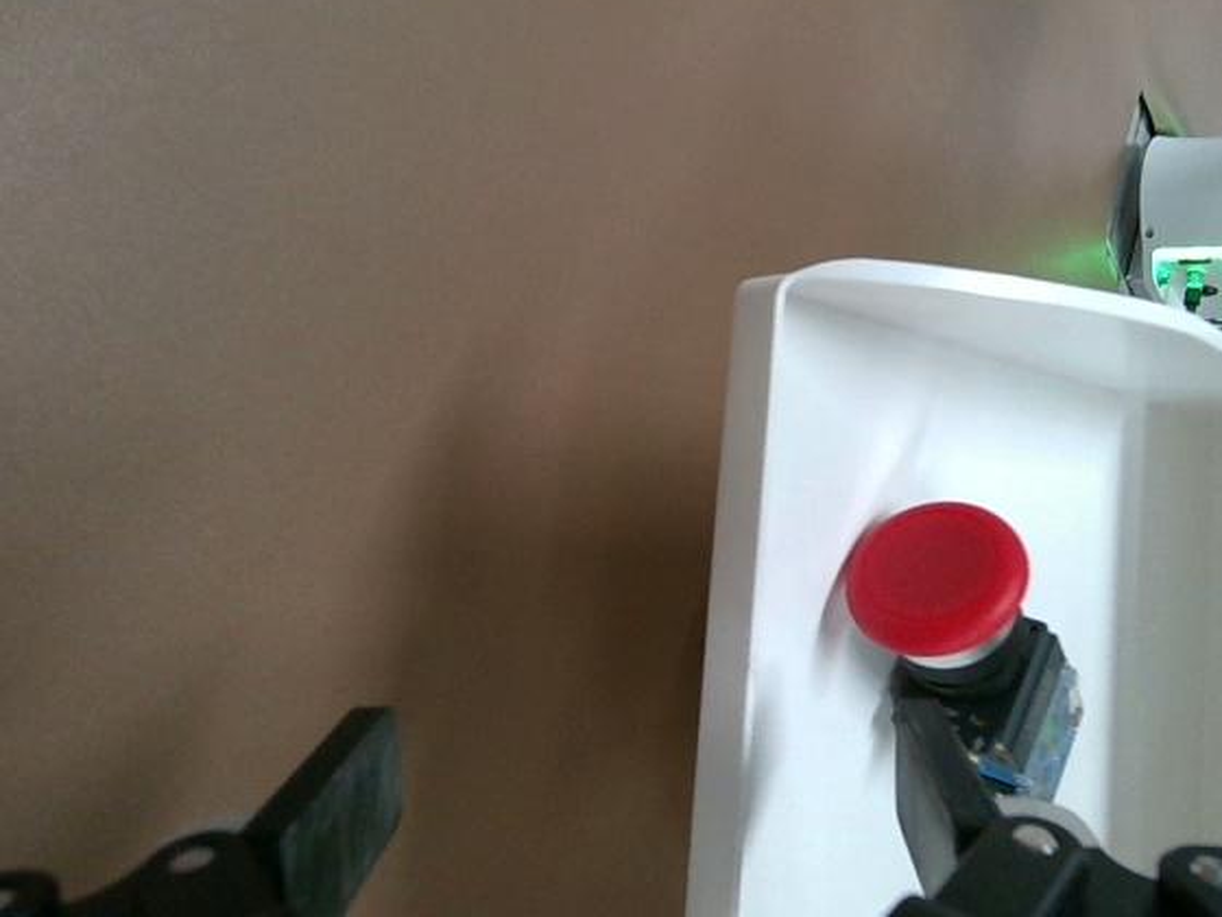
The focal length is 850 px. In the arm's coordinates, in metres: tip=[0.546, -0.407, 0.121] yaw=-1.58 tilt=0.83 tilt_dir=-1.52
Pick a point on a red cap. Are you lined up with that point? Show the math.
Red cap: pixel (939, 577)
Going straight down, the gripper lands at: (351, 601)
Error right in the image ≈ 0.070 m
Error up in the image ≈ 0.019 m
Image right, in the arm's axes = (cos(yaw), sin(yaw)) = (cos(-1.58), sin(-1.58)) = (-0.009, -1.000)
Image up, in the arm's axes = (-sin(yaw), cos(yaw)) = (1.000, -0.009)
Move = error right * image right + error up * image up = 0.070 * (-0.009, -1.000) + 0.019 * (1.000, -0.009) = (0.018, -0.070) m
Goal = tip + move = (0.546, -0.407) + (0.018, -0.070) = (0.564, -0.477) m
Distance to move = sqrt(0.018^2 + (-0.070)^2) = 0.072 m
Lined up (within 0.02 m)? 0.072 >= 0.02, so no
